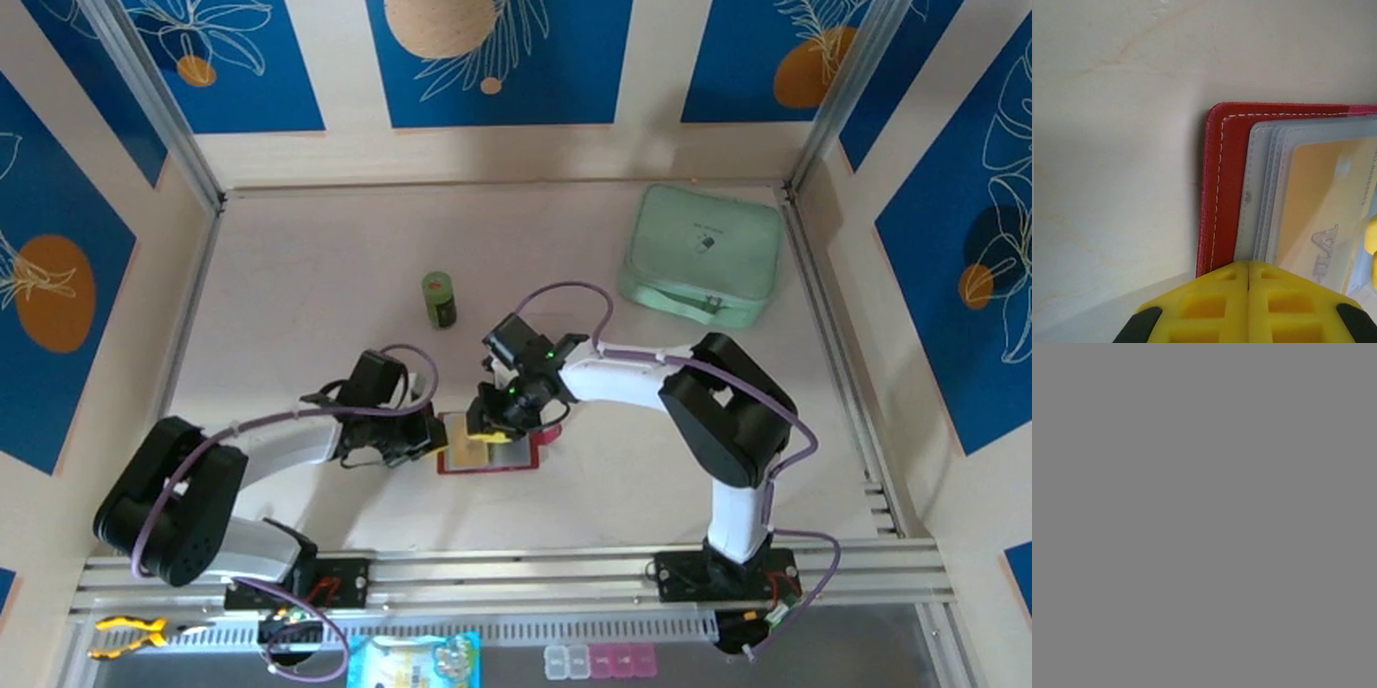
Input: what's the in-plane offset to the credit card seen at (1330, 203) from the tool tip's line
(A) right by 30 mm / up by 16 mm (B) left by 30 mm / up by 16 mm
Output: (A) right by 30 mm / up by 16 mm
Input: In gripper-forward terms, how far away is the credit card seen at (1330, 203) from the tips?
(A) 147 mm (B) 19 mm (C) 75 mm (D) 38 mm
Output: (B) 19 mm
